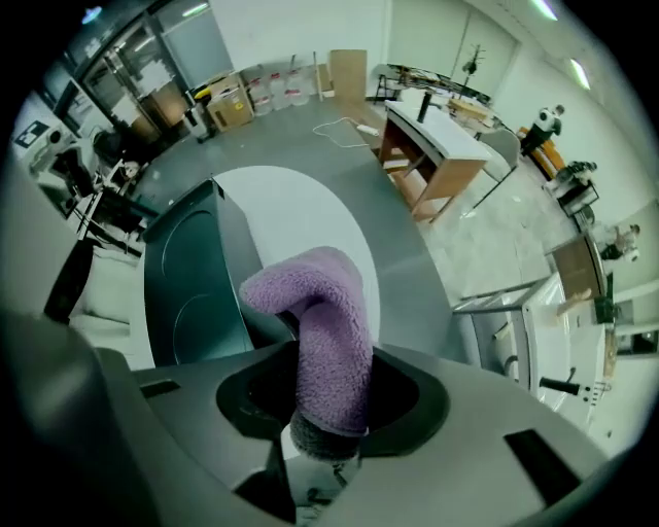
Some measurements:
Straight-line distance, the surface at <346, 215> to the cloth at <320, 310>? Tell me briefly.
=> 15.6 cm
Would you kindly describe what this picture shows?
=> A wide, fisheye view from a gripper shows a fuzzy purple cloth held above a table with a dark green bin on it, in a bright room with desks, cardboard boxes, large clear bottles and a few people in the background.
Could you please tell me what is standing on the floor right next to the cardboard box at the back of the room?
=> Some large clear bottles are standing next to the cardboard box.
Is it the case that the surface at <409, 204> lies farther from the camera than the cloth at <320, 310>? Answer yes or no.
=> Yes.
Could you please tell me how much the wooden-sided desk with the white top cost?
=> I'm sorry, but the photo doesn't show what the desk cost, so I can't tell.
